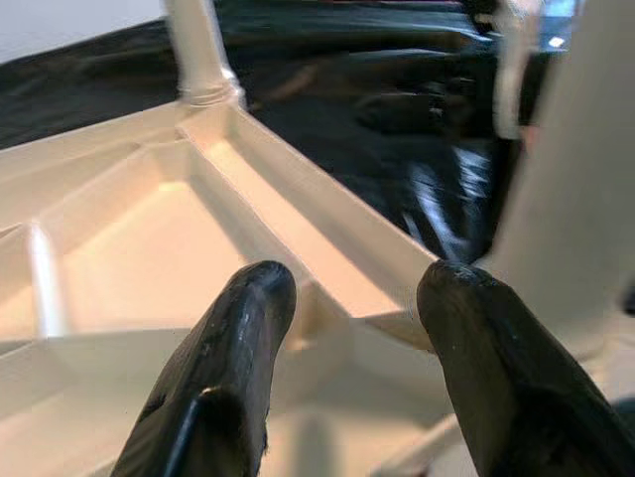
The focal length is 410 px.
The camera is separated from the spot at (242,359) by 6.5 cm.
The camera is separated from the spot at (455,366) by 8.2 cm.
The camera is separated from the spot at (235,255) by 24.0 cm.
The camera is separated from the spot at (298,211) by 24.9 cm.
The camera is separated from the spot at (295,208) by 25.3 cm.
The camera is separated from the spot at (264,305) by 8.1 cm.
